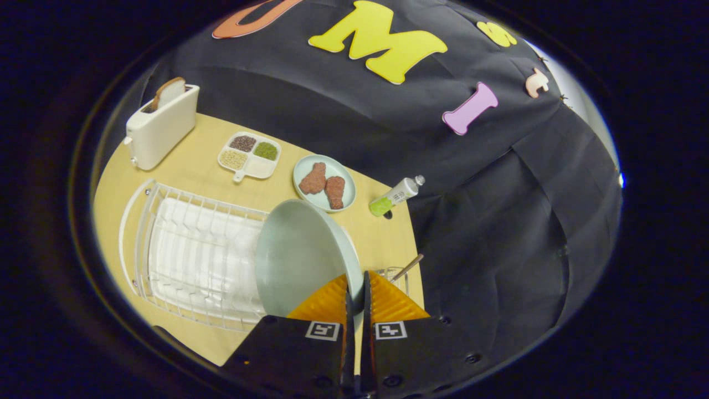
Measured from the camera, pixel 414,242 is 649 millimeters away.
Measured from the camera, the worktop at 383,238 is 567 millimeters away.
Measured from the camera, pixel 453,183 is 916 millimeters away.
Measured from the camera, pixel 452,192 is 946 millimeters away.
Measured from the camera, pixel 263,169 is 414 millimeters away.
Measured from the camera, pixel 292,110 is 476 millimeters away.
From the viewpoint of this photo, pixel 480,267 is 680 millimeters away.
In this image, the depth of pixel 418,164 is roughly 781 millimeters.
